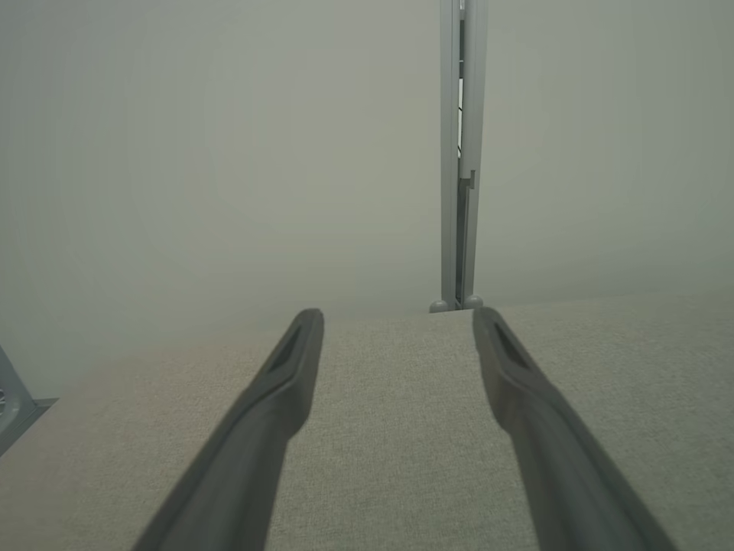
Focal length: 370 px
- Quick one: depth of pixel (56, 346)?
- 33.3 inches.
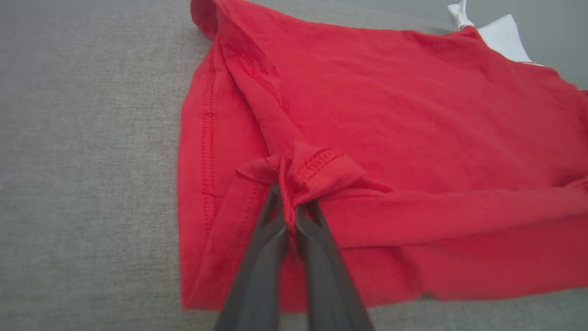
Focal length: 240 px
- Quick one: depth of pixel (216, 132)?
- 5.4 inches.
